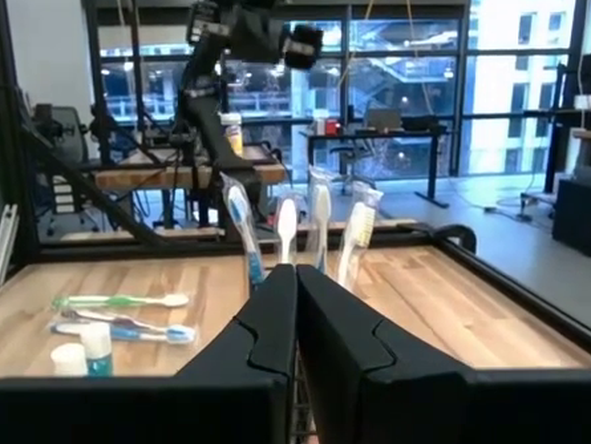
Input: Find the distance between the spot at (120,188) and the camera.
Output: around 1.64 m
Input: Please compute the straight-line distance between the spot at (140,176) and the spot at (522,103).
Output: around 4.33 m
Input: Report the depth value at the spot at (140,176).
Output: around 1.63 m
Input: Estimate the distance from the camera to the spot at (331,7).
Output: around 4.16 m
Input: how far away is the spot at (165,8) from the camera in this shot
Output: around 3.84 m
